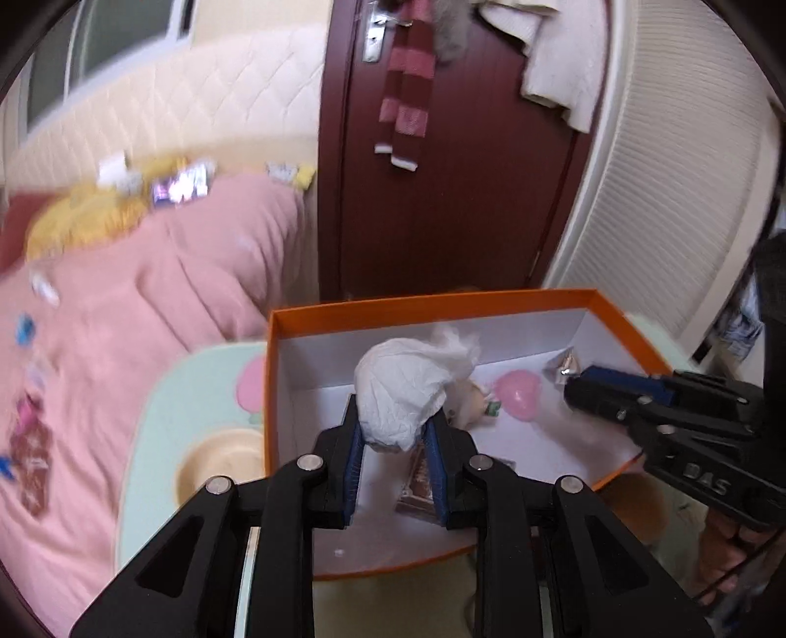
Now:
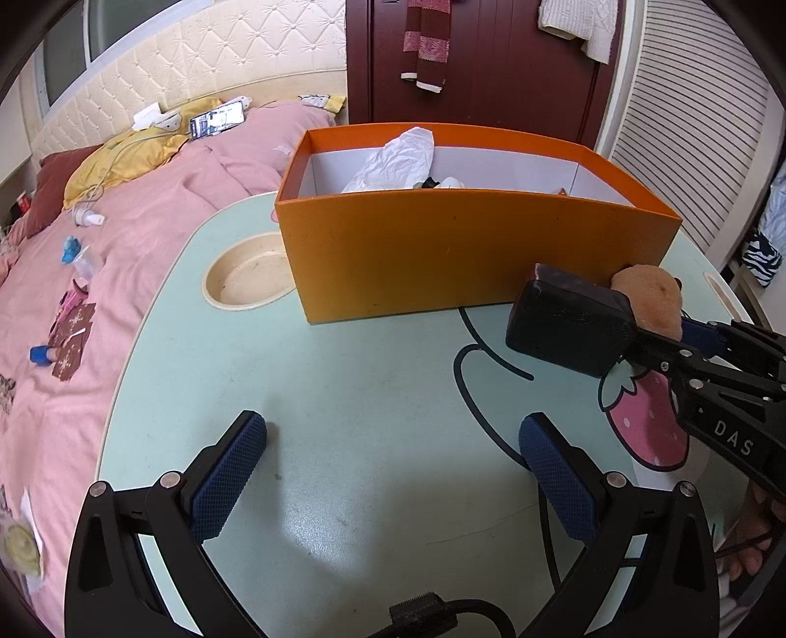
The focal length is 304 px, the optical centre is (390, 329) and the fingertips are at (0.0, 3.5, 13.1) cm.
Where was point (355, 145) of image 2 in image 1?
[334, 328]
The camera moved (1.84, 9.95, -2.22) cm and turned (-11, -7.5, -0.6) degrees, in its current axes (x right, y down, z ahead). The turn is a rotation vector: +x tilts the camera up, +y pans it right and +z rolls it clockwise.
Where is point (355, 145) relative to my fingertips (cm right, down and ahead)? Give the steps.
Same point in image 1: (334, 328)
Lens distortion: too large to triangulate
Estimated depth ~ 18.7 cm
Right of the camera ~ -2.5 cm
Down from the camera ~ -13.2 cm
From the fingertips = (right, down, depth) - fingertips = (-2.5, -13.2, 18.7) - (0.0, 3.5, 13.1) = (-2.5, -16.7, 5.6) cm
Between the fingers? no
